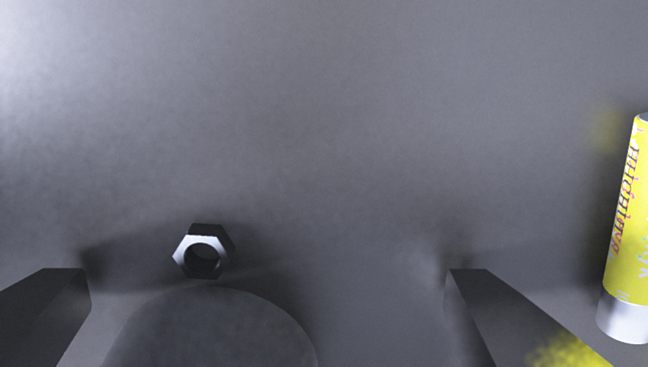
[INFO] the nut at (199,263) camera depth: 0.09 metres
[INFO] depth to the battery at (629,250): 0.09 metres
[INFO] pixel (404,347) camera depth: 0.11 metres
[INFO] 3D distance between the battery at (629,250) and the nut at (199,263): 0.08 metres
